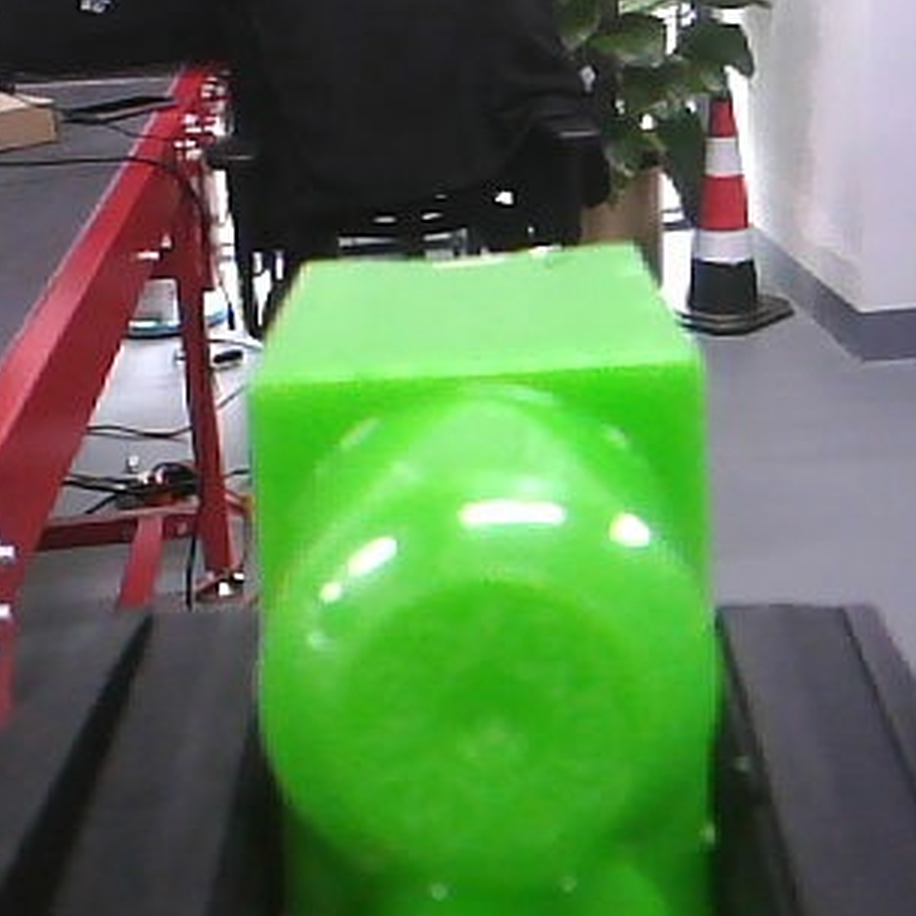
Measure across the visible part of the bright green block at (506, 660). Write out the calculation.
True size ≈ 2.9 cm
Endpoints: (259, 666), (718, 656)
Size in the image = √((718 − 259)² + (666 − 656)²) = 459 px
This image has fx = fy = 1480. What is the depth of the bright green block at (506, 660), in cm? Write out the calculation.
Distance = focal length × true size ÷ size in the image = 1480 × 2.9 ÷ 459 = 9.4 cm
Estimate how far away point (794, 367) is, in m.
3.10
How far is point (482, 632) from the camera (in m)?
0.09
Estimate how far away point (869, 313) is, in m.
3.08
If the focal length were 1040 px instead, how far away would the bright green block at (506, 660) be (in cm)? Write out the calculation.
Distance = focal length × true size ÷ size in the image = 1040 × 2.9 ÷ 459 = 6.6 cm
